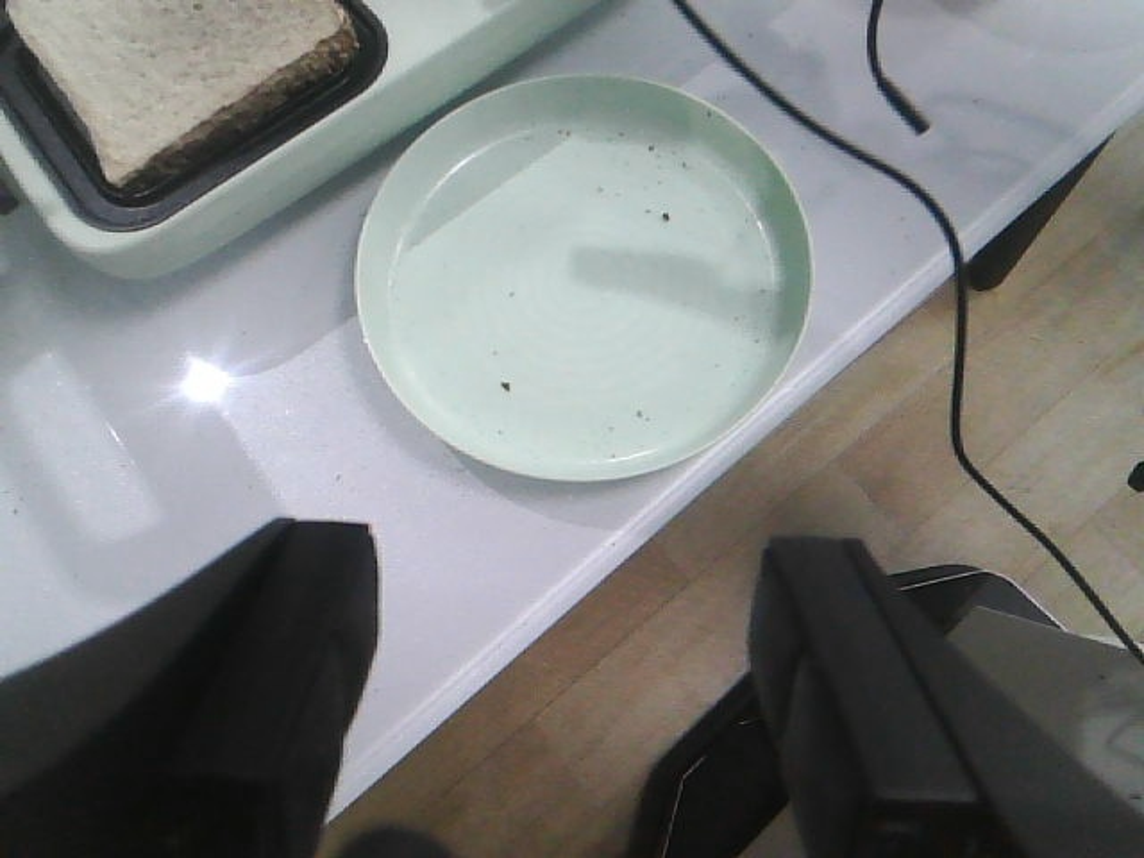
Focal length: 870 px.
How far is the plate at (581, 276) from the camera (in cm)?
35.1
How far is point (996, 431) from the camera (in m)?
1.147
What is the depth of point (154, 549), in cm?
34.3
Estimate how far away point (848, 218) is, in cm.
38.1
